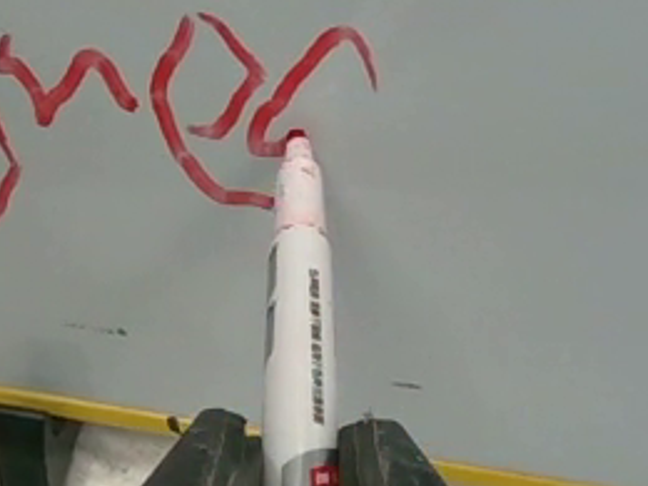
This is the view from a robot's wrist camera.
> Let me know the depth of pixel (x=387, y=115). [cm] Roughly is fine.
19 cm
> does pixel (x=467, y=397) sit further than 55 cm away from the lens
nope
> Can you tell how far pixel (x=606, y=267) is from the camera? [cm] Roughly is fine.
20 cm
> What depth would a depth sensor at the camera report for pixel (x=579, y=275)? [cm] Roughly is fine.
20 cm
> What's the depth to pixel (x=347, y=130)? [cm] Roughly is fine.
19 cm
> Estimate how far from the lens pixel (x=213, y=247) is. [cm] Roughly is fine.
21 cm
